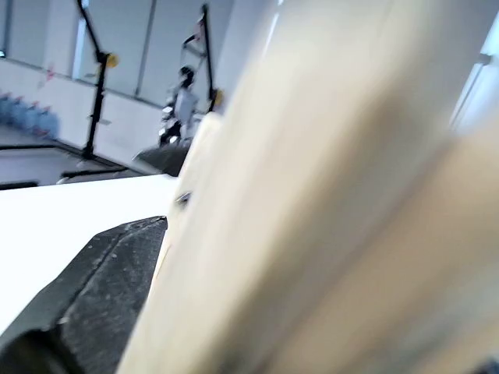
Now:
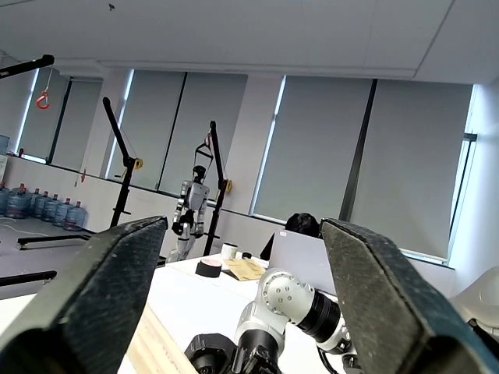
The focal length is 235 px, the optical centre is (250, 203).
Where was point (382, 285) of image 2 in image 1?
on the gripper
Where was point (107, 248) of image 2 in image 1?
on the gripper
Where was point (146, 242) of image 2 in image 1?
on the gripper
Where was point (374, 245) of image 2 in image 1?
on the gripper
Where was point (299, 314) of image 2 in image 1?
moved
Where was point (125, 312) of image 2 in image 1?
on the gripper
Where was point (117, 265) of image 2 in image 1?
on the gripper
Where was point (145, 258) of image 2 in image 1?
on the gripper
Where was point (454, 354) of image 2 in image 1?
on the gripper
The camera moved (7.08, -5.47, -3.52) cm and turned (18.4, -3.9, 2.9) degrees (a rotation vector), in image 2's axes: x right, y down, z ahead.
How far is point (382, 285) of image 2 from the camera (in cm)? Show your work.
In image 1: it moves with the camera, so can't triangulate
Depth by eye ≈ 6.0 cm
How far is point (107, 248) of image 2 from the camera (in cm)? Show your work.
In image 1: it moves with the camera, so can't triangulate
Depth by eye ≈ 6.4 cm
